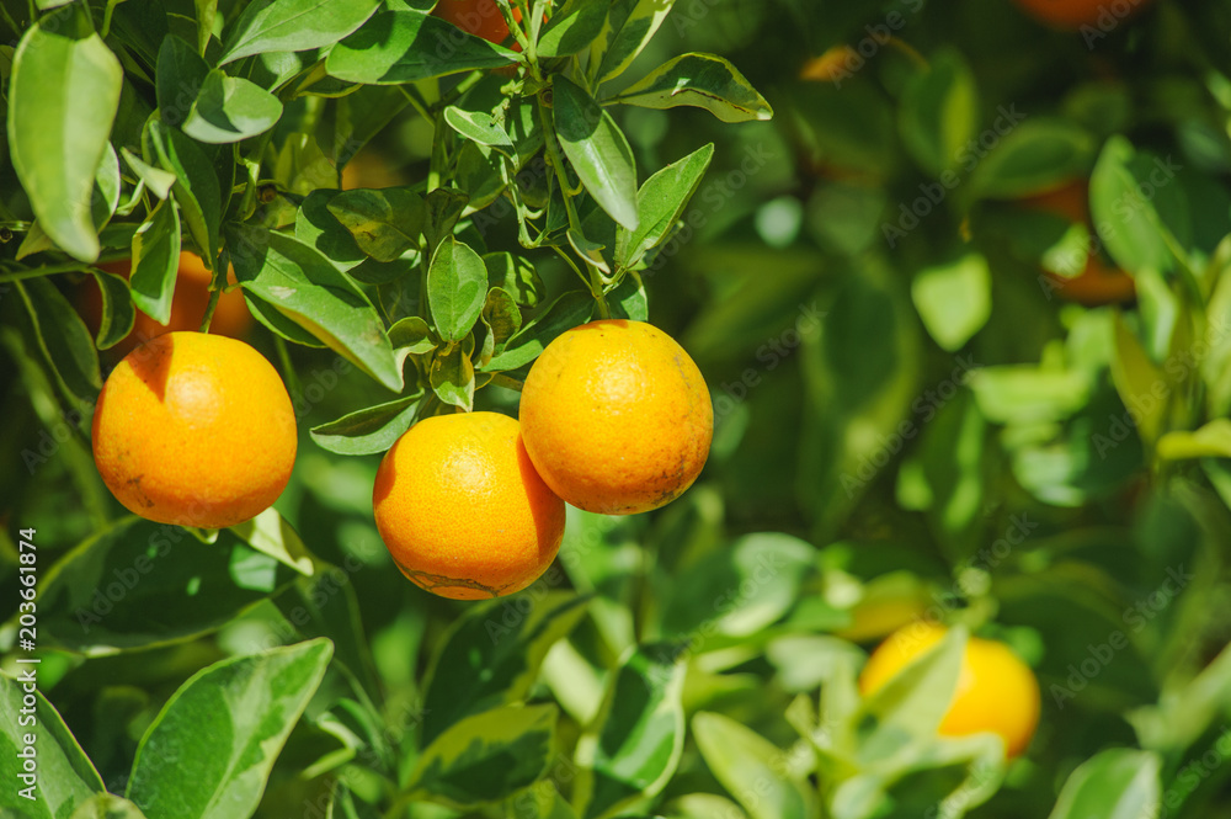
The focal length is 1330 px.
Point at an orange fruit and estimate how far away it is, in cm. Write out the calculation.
Pixel: (195, 431)
Opposite edges: (96, 407), (293, 458)
Size in the image = √((293 - 96)² + (458 - 407)²) = 203 px
True size ≈ 6.1 cm
Depth = focal length · true size / size in the image = 1330 · 6.1 / 203 = 40.0 cm
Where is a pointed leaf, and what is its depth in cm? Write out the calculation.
Pixel: (699, 89)
Opposite edges: (621, 91), (765, 99)
Size in the image = √((765 - 621)² + (99 - 91)²) = 144 px
True size ≈ 4.5 cm
Depth = focal length · true size / size in the image = 1330 · 4.5 / 144 = 41.6 cm
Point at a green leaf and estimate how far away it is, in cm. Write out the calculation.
Pixel: (152, 586)
Opposite edges: (41, 606), (289, 569)
Size in the image = √((289 - 41)² + (606 - 569)²) = 251 px
True size ≈ 9.7 cm
Depth = focal length · true size / size in the image = 1330 · 9.7 / 251 = 51.4 cm
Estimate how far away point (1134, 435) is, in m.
0.650
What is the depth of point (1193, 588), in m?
0.627
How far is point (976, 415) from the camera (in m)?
0.655
